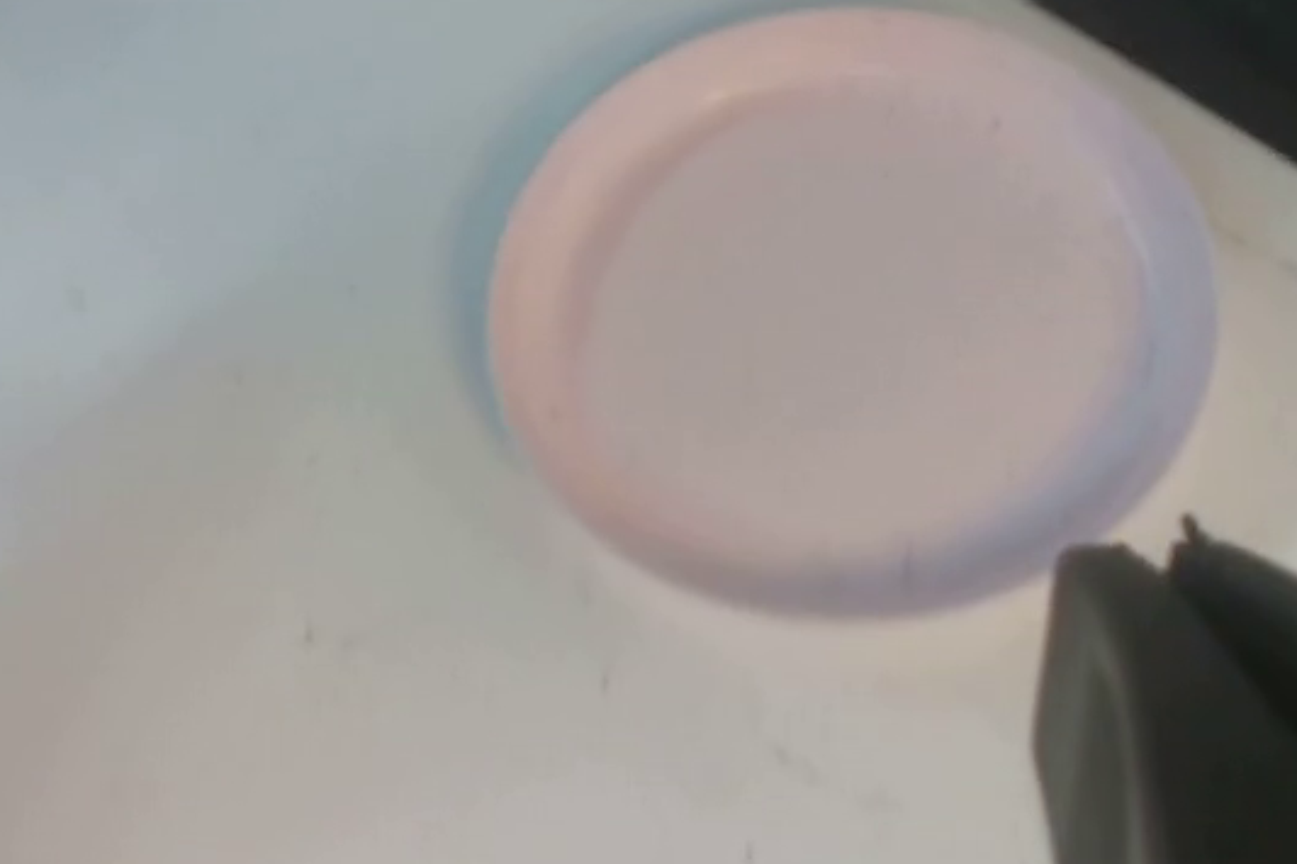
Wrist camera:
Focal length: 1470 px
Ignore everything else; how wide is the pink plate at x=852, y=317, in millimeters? 189mm.
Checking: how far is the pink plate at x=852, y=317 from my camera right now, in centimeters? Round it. 40cm.
